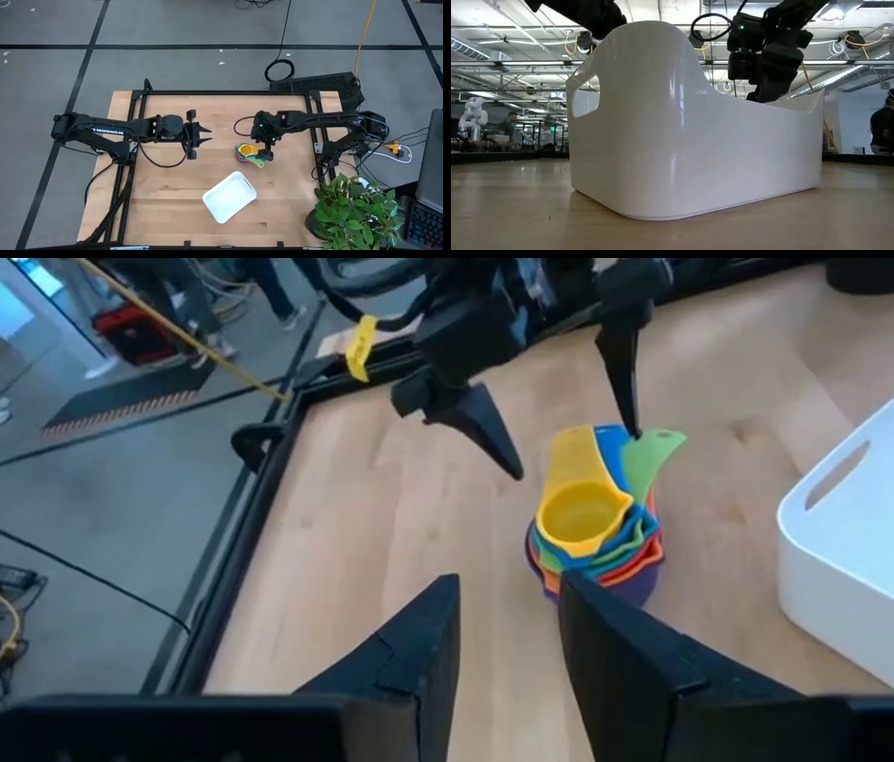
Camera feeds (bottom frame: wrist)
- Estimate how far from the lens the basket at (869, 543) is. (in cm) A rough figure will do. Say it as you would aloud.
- Twenty-nine centimetres
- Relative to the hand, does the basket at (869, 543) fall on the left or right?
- Right
